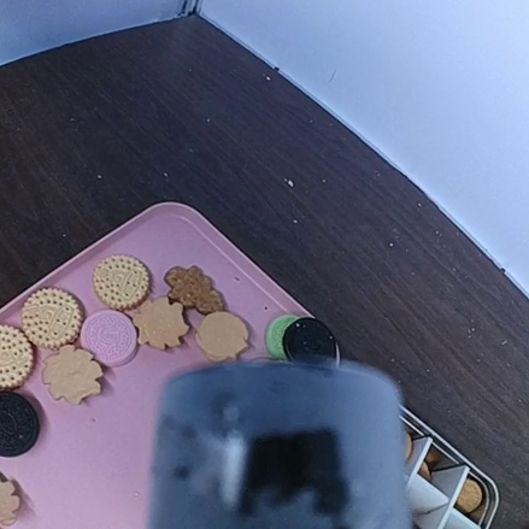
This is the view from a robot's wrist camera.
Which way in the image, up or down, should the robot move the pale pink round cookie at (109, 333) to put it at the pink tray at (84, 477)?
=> down
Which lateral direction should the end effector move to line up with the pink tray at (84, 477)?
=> left
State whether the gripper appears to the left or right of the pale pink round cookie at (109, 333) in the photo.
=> right
